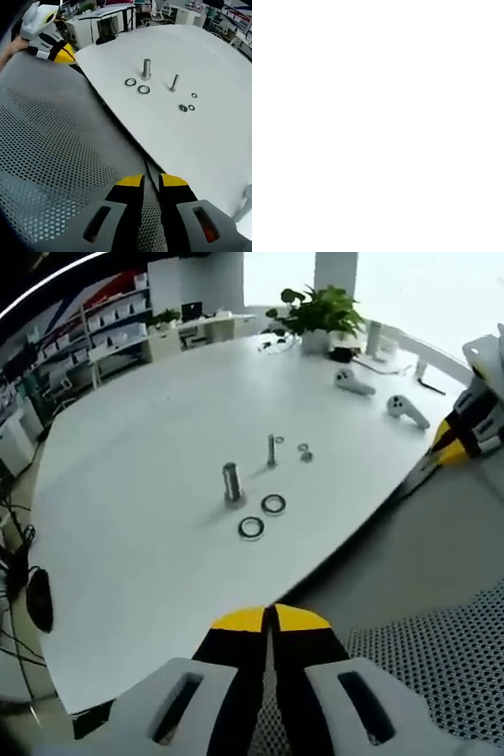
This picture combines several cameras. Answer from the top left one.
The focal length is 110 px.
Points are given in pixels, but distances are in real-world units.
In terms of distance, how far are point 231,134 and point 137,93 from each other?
0.996 ft

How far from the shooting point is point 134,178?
0.096 m

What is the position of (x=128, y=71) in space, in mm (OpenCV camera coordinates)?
(4, -177, 338)

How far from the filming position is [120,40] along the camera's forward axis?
46.4 cm

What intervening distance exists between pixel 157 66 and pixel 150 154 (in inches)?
11.51

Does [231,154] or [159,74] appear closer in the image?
[231,154]

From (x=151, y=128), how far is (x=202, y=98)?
0.622 feet

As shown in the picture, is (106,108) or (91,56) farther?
(91,56)

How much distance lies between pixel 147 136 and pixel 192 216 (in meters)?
0.212

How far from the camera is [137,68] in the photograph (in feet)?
1.121

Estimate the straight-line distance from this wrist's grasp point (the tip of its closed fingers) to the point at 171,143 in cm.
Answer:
13.0

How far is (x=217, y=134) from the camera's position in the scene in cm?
22.1

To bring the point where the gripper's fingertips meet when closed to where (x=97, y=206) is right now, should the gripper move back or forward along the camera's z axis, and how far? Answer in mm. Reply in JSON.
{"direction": "back", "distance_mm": 67}

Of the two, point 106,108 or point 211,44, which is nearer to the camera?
point 106,108

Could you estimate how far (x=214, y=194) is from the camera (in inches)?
6.52

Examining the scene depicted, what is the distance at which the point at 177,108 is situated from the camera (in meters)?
0.264

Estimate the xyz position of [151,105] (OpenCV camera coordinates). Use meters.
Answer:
(0.064, -0.052, 0.277)

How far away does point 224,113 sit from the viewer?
0.787ft

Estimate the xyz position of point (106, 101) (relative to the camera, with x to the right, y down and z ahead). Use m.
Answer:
(-0.055, -0.065, 0.300)

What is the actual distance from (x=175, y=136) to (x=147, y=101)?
0.116 metres

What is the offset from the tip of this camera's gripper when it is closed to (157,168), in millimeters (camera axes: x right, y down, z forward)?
(31, 38, 100)

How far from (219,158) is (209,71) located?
34.3 cm

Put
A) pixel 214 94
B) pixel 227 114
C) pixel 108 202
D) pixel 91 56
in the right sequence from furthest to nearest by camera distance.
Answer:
1. pixel 91 56
2. pixel 214 94
3. pixel 227 114
4. pixel 108 202

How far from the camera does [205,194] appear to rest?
0.563 ft

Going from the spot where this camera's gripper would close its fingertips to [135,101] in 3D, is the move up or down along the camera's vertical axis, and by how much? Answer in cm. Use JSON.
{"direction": "up", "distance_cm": 11.8}

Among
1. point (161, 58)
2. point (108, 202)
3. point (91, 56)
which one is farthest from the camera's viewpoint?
point (91, 56)

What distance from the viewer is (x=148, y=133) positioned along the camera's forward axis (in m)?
0.250
